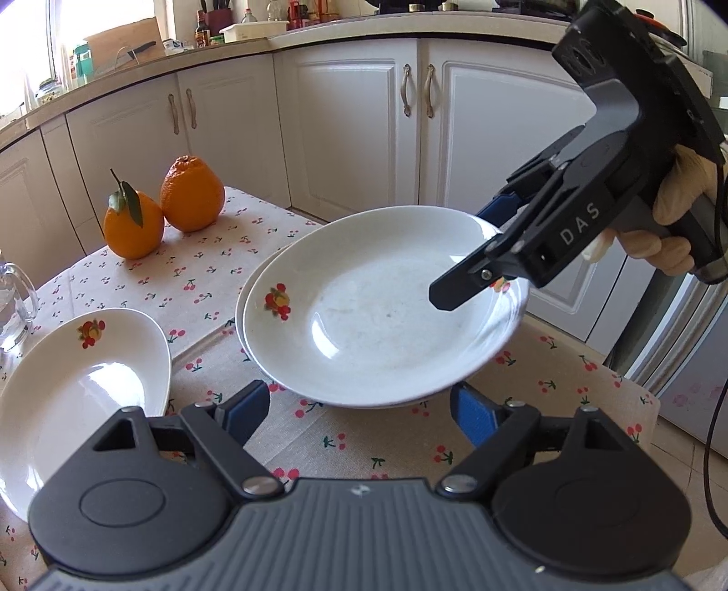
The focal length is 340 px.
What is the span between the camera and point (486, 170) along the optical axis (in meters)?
0.735

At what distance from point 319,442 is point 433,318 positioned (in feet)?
0.310

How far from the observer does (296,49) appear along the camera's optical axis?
2.876 feet

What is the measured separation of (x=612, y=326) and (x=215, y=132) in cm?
134.1

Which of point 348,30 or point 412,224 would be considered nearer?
point 412,224

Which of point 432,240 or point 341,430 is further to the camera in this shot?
point 432,240

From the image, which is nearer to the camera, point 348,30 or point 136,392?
point 136,392

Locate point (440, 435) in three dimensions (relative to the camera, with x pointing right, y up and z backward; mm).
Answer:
(44, -73, -176)

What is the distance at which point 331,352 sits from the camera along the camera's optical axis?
186 mm

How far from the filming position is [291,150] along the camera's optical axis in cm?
120.0

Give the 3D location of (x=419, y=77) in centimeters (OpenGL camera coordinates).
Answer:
(14.3, 56.1, -68.7)

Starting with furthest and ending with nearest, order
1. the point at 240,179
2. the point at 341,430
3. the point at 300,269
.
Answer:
the point at 240,179, the point at 300,269, the point at 341,430

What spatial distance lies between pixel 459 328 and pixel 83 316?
0.288 meters

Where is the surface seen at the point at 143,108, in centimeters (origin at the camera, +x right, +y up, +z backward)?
(-66.5, 60.4, -74.8)

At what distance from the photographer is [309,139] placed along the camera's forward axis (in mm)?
1101

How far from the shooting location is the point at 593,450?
2.45 inches

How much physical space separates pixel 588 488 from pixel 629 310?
83.9cm

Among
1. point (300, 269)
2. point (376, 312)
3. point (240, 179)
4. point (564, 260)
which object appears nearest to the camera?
point (564, 260)

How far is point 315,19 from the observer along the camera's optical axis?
1.103 m

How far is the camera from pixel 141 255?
332 mm

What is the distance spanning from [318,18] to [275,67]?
44.6 cm

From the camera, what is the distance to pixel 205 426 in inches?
3.15

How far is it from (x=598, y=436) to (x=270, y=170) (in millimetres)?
1360
